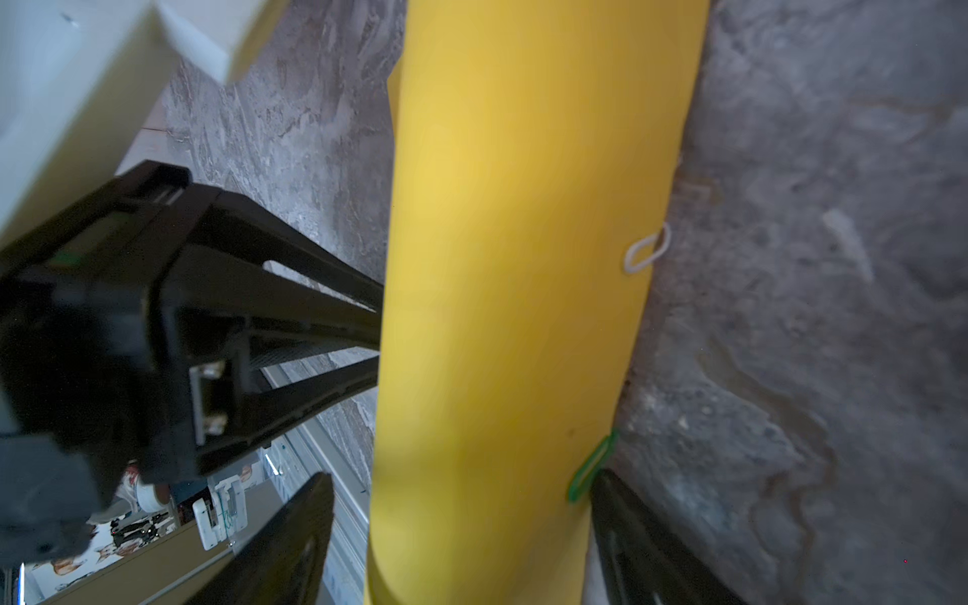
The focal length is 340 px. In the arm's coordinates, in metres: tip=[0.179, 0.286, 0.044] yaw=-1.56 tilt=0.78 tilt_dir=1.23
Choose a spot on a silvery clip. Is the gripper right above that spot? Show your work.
Silvery clip: at (647, 254)
Spot straight below the gripper: (532, 436)
Gap right in the picture: about 0.033 m
Gap up in the picture: about 0.063 m
Picture right, in the arm's axes = (cos(yaw), sin(yaw)) = (cos(-1.56), sin(-1.56)) = (0.011, -1.000)
Picture up, in the arm's axes = (-sin(yaw), cos(yaw)) = (1.000, 0.011)
Move = gap right * picture right + gap up * picture up = 0.033 * (0.011, -1.000) + 0.063 * (1.000, 0.011) = (0.063, -0.032) m
Goal = tip + move = (0.179, 0.286) + (0.063, -0.032) = (0.242, 0.254) m
Length of the move = sqrt(0.063^2 + (-0.032)^2) = 0.071 m
Lined up (within 0.02 m)? 0.071 >= 0.02, so no
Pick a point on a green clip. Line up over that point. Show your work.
Green clip: at (592, 466)
Spot straight below the gripper: (532, 436)
Gap right in the picture: about 0.026 m
Gap up in the picture: about 0.010 m (as if seen from straight overhead; perspective puts the point's pixel below the landing spot)
Picture right, in the arm's axes = (cos(yaw), sin(yaw)) = (cos(-1.56), sin(-1.56)) = (0.011, -1.000)
Picture up, in the arm's axes = (-sin(yaw), cos(yaw)) = (1.000, 0.011)
Move = gap right * picture right + gap up * picture up = 0.026 * (0.011, -1.000) + 0.010 * (1.000, 0.011) = (0.010, -0.026) m
Goal = tip + move = (0.179, 0.286) + (0.010, -0.026) = (0.189, 0.260) m
Length of the move = sqrt(0.010^2 + (-0.026)^2) = 0.028 m
Lined up before moving (within 0.02 m)? 0.028 >= 0.02, so no
